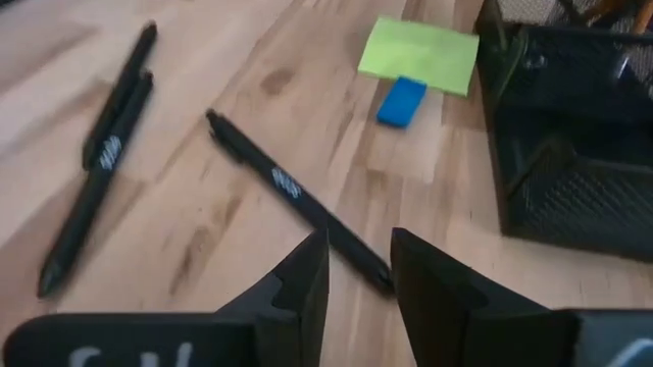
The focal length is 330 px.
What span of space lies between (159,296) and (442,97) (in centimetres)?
19.6

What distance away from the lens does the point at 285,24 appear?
27.2 cm

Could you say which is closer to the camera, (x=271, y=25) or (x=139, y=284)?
(x=139, y=284)

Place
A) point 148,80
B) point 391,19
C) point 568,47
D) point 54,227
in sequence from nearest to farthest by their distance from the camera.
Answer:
point 54,227
point 568,47
point 148,80
point 391,19

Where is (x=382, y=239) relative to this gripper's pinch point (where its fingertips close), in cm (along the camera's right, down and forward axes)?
(1.2, 0.6, 4.2)

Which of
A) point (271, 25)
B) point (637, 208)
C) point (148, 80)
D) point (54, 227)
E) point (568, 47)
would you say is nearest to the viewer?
point (637, 208)

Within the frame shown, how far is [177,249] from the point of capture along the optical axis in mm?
143

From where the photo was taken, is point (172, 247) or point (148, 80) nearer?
point (172, 247)

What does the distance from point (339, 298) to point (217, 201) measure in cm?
7.4

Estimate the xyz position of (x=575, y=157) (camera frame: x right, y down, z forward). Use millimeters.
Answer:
(84, -10, 113)

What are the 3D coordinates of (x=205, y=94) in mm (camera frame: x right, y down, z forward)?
(-80, -58, 210)

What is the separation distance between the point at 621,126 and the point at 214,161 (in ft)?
0.797

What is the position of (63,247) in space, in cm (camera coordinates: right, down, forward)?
(-10.7, 2.5, 13.2)

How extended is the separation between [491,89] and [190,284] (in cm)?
20.0

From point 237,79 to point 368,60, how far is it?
91 mm

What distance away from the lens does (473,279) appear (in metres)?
0.069

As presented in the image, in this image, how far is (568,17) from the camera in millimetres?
236

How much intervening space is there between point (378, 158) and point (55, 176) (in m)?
0.165

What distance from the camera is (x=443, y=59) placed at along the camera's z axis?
0.229 meters

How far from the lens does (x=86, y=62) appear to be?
0.741 ft

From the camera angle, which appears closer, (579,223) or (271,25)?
(579,223)

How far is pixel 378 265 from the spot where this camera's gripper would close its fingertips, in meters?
0.032

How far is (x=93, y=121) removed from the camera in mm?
190

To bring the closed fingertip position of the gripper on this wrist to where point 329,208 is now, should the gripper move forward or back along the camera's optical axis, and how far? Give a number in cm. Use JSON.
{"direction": "forward", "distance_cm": 5.1}

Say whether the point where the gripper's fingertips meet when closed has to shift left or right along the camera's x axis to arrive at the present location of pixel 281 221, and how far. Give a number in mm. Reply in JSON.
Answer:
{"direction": "left", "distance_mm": 34}

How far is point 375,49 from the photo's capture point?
9.15 inches

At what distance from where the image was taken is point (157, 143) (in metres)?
0.181
